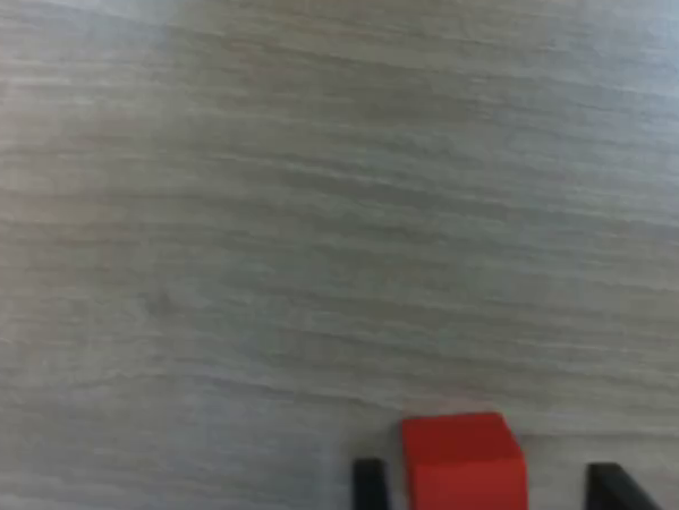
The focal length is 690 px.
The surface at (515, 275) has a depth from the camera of 17 cm.
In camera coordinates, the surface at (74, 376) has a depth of 17 cm.
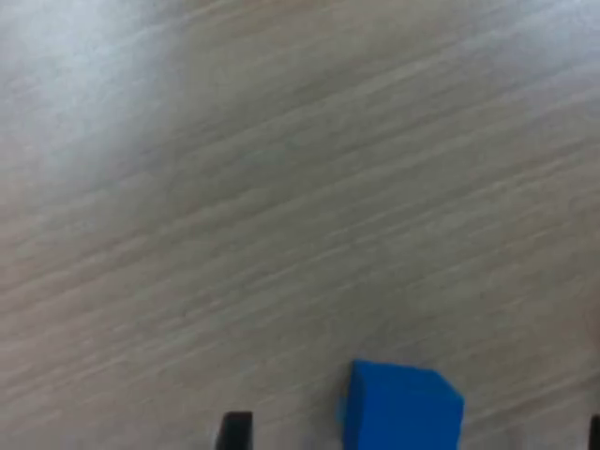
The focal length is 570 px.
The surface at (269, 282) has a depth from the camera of 17 cm.
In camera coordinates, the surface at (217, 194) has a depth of 17 cm.
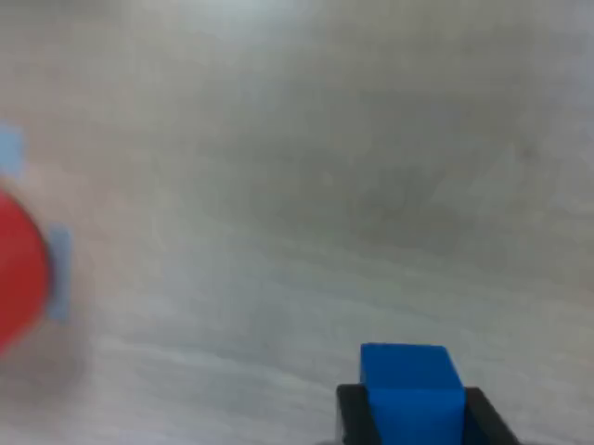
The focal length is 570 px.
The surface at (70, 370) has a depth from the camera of 27 cm.
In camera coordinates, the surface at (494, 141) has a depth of 22 cm.
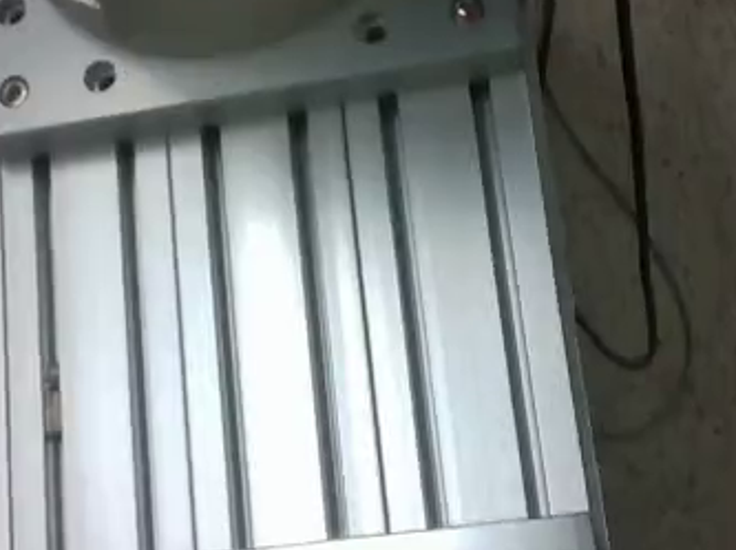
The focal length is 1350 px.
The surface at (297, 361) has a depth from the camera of 42 cm.
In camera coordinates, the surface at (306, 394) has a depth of 42 cm.
